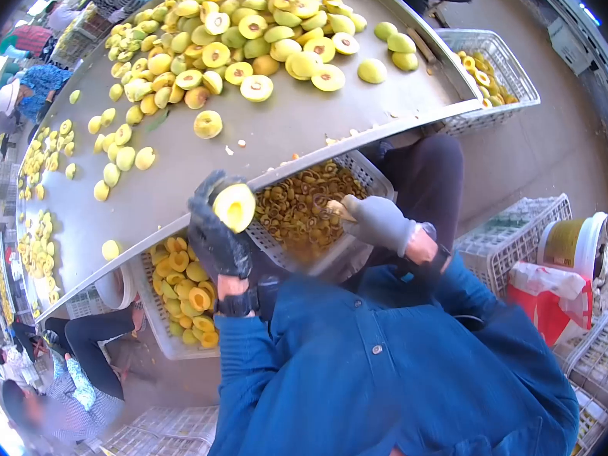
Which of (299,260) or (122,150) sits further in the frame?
(299,260)

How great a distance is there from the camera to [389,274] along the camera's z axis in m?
0.41

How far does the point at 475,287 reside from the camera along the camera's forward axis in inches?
10.86

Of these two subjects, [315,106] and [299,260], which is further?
[299,260]

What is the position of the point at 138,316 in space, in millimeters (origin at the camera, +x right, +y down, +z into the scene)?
(-819, 431, 911)

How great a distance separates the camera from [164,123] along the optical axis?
49.8 cm

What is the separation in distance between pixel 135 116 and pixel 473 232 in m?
1.19

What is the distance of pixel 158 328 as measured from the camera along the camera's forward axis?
66.7 centimetres

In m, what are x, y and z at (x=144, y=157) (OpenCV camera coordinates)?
(-0.405, -0.184, 0.489)

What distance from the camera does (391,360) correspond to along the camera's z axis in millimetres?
220

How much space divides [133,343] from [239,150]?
1.24m

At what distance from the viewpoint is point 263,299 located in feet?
1.14

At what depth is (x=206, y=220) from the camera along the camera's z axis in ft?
0.90

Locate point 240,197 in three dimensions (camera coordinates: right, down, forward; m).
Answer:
(-0.086, -0.042, 0.317)

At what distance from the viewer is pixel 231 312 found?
31.8 centimetres

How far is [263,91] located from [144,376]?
4.805 ft

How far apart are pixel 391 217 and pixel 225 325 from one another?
300 millimetres

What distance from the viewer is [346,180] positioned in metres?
0.73

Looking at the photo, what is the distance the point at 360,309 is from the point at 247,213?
23.0 centimetres

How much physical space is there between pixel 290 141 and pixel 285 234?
1.228 ft
